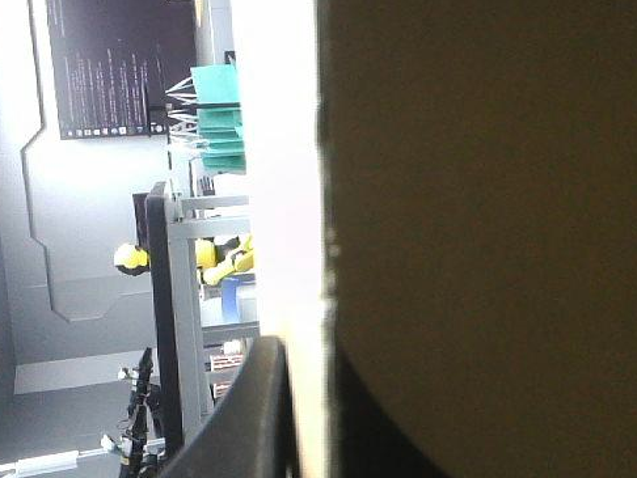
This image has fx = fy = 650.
What's the range from the camera to the surface at (104, 212)? In centimeters, please. No need to be exact. Spell it out. -> Four hundred forty centimetres
Of the surface at (169, 383) and the surface at (168, 80), which lies nearer to the camera? -> The surface at (169, 383)
Depth-wise, the surface at (193, 75) or the surface at (110, 242): which comes first? -> The surface at (193, 75)
Need depth of the surface at (42, 218) from the camera. In centimeters, please. No need to be exact. Spell it out. -> Four hundred thirty-five centimetres
What's the z-distance of the surface at (5, 309) from the camera? In centimeters, please. No need to be exact. Spell it out. -> Four hundred forty centimetres
